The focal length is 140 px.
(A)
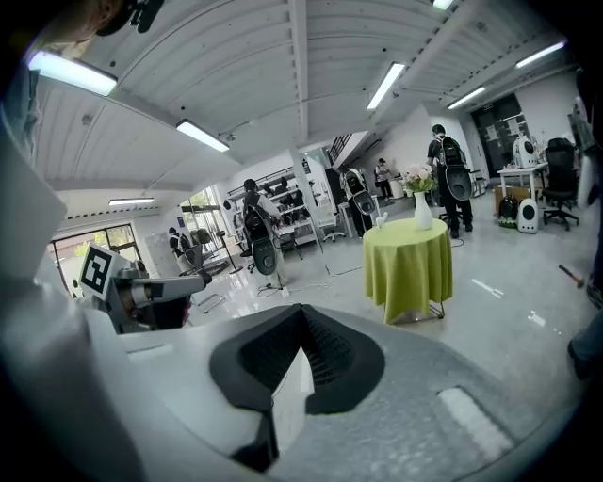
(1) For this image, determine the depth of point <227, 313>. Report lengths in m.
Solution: 1.64
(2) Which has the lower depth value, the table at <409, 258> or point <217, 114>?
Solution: table at <409, 258>
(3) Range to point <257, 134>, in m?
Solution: 2.66
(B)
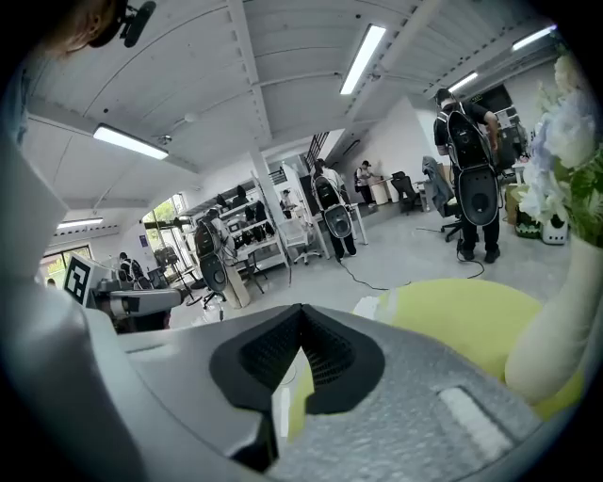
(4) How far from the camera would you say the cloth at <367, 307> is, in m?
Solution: 0.23
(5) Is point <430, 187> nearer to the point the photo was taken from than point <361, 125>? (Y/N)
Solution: Y.
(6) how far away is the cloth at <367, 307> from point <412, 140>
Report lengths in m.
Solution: 4.10
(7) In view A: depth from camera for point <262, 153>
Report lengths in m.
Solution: 3.49
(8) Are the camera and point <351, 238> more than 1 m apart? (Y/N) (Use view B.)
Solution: Y.
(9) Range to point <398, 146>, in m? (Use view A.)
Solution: 3.72
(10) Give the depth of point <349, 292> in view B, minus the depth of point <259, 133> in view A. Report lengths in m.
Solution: -1.29
